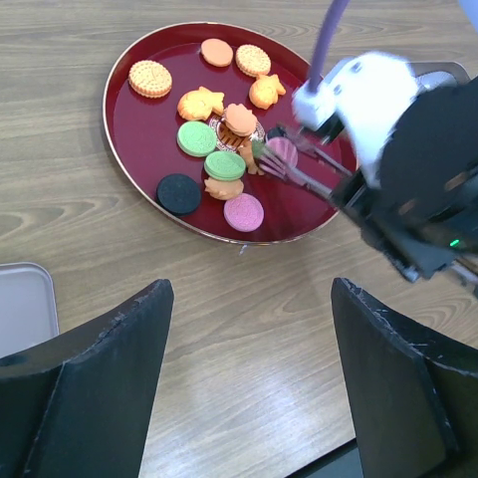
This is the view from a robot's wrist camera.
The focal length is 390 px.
**Horizontally speaking, does the dark-red plate at (132, 129) need to move left or right to be in the middle of the image?**
right

**To bring the dark-red plate at (132, 129) to the orange cookie, should the robot move it toward the left or the right side of the image?**
right

**Does the cookie span less than 9 cm in width?**
yes

**Relative to the cookie at (197, 137), where is the dark-red plate at (132, 129) along the camera's left/right, up/down and forward/back axes? No need to be exact.**
7 cm to the left, 1 cm up and 1 cm back

